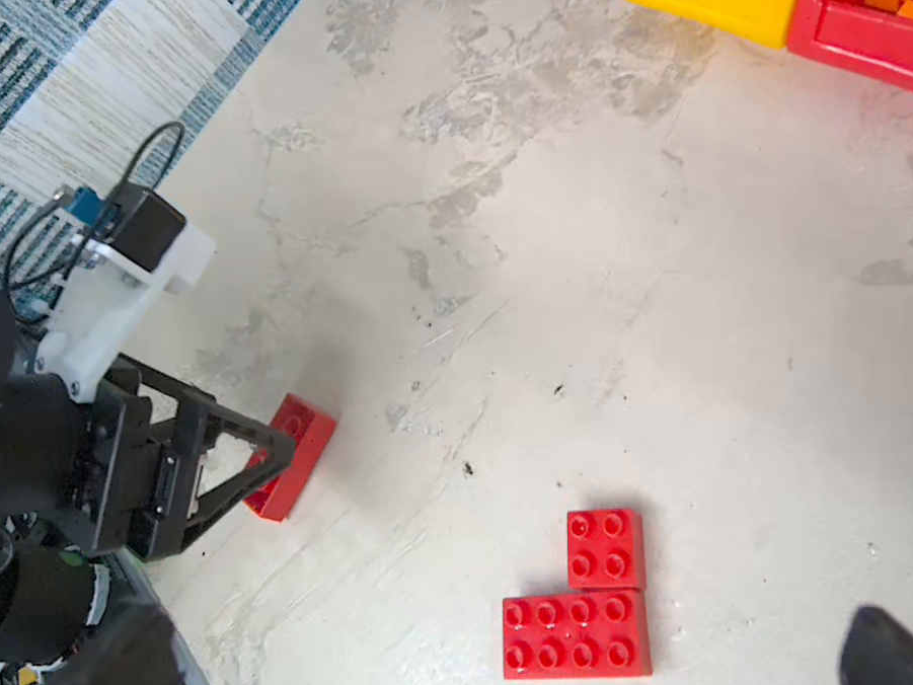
Operator: Does the small glossy red brick at (602, 534) measure more than 1.4 cm in width?
[1] Yes
[2] No
Robot: 1
Operator: Picture the camera frozen in place: which way must the small glossy red brick at (602, 534) move to reach the horizontal centre of the image?
[1] left
[2] right
Robot: 1
